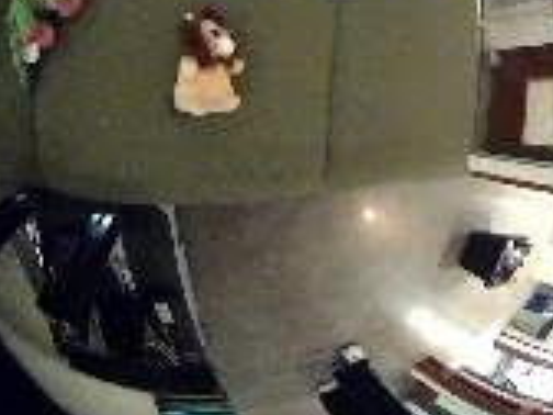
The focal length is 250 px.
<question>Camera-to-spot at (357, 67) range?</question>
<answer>Estimated at 43.3 centimetres.</answer>
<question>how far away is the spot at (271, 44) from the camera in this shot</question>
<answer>37.6 centimetres from the camera.</answer>
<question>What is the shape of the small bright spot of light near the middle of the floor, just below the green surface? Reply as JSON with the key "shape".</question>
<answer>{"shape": "round"}</answer>
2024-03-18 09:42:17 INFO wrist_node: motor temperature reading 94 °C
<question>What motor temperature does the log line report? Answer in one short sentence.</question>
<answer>The log line reports a motor temperature of 94 °C.</answer>
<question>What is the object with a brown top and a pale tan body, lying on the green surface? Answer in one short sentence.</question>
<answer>It is a stuffed animal toy.</answer>
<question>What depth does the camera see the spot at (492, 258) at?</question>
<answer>The camera is 138.9 centimetres from the spot at (492, 258).</answer>
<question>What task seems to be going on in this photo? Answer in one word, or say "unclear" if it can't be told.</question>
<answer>Unclear</answer>
